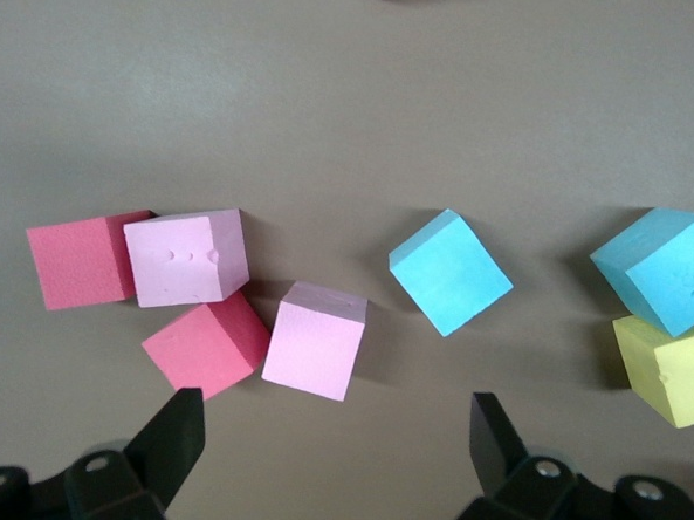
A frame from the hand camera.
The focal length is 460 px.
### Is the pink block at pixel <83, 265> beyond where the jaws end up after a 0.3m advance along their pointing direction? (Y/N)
N

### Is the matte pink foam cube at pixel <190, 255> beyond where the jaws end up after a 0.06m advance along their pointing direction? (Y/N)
Y

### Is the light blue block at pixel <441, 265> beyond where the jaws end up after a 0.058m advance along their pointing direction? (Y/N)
Y

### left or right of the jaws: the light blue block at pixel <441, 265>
Right

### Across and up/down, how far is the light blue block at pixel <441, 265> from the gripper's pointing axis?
0.060m right and 0.036m up

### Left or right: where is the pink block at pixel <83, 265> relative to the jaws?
Left

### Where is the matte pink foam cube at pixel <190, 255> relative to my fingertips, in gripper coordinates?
0.111m left, 0.041m up and 0.151m forward

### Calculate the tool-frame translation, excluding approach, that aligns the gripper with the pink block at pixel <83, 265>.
0.188m left and 0.034m up

